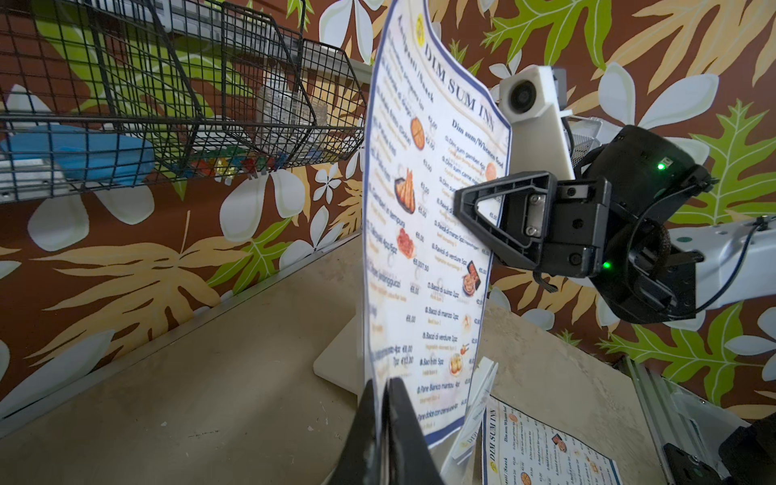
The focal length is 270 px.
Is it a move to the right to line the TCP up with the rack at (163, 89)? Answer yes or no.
No

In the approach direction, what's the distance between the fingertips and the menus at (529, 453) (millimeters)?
157

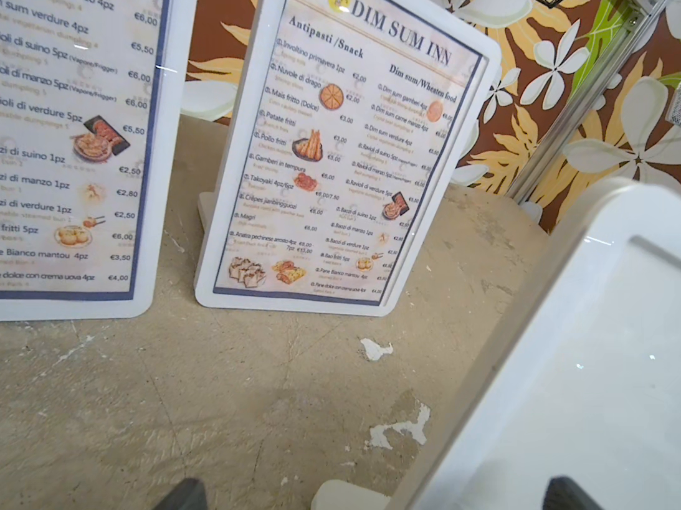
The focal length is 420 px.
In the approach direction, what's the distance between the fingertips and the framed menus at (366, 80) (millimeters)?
223

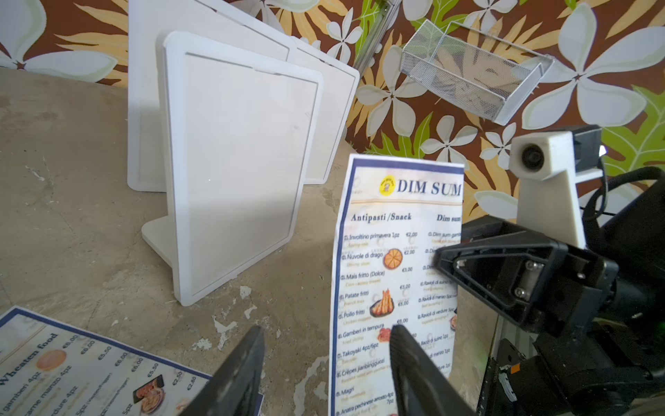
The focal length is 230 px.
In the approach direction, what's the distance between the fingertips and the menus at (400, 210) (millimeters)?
80

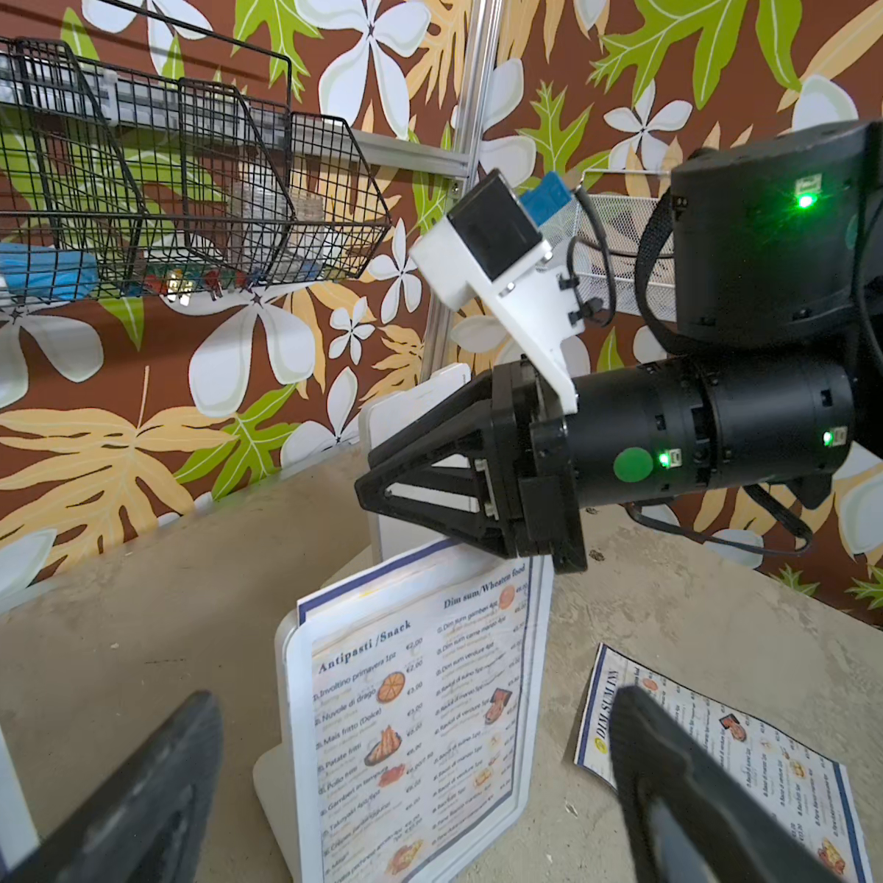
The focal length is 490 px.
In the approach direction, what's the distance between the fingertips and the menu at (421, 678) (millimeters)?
108

